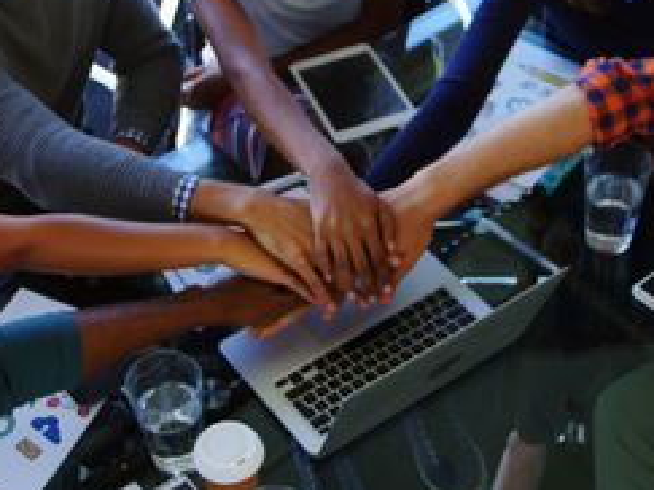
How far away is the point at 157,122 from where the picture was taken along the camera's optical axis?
2570 mm

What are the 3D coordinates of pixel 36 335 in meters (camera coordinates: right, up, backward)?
(-0.39, -0.12, -1.74)

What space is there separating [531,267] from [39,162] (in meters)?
0.82

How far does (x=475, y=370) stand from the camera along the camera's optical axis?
1838mm

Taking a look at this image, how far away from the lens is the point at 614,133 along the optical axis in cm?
206

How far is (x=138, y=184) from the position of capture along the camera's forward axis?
2136 millimetres

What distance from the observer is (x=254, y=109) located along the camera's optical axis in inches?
93.5

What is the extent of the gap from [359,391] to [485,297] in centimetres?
35

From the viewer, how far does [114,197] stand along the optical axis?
214 centimetres

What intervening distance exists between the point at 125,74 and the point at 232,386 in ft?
3.39

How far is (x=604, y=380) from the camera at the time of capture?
184 cm

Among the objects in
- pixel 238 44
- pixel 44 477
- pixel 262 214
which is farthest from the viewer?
pixel 238 44

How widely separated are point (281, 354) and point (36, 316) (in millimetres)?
343

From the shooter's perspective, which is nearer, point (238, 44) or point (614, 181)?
point (614, 181)

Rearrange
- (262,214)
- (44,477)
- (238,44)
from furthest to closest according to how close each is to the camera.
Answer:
(238,44) > (262,214) > (44,477)

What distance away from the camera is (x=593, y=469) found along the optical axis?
5.70 feet

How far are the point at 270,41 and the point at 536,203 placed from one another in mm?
850

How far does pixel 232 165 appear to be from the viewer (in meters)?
2.48

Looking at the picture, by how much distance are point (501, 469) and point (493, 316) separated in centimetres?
20

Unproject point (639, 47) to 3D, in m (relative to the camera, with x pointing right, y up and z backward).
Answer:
(0.58, 0.37, -2.41)

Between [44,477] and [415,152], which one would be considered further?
[415,152]

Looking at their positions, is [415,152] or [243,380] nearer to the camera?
[243,380]

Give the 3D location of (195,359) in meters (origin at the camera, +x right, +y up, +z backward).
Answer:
(-0.18, -0.16, -1.82)
